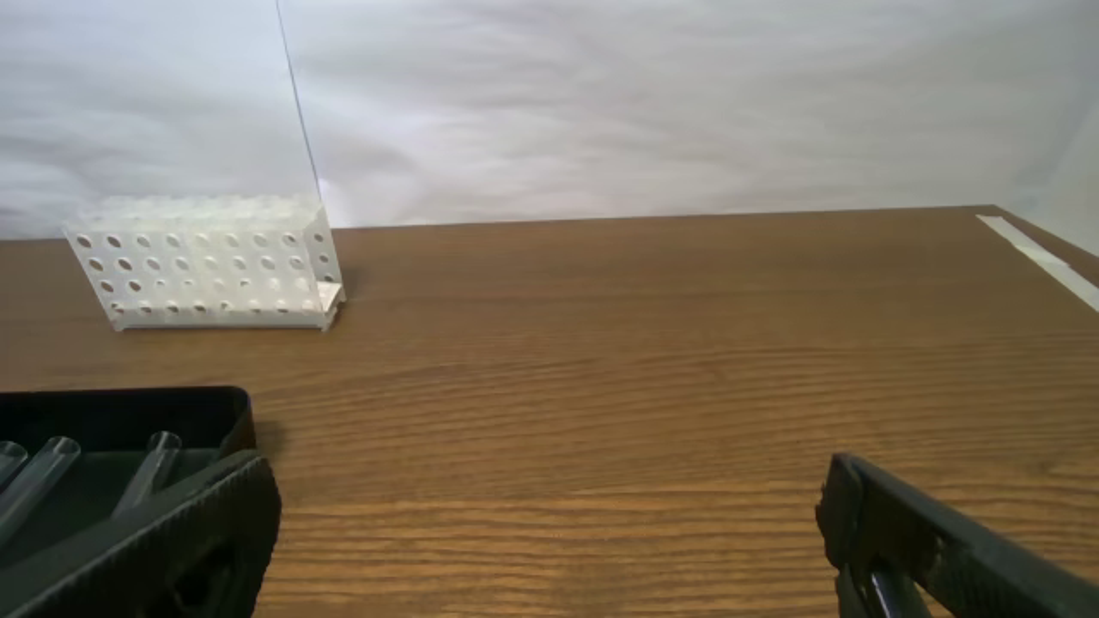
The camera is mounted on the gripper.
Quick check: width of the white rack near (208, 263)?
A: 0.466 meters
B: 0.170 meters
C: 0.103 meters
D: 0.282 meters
C
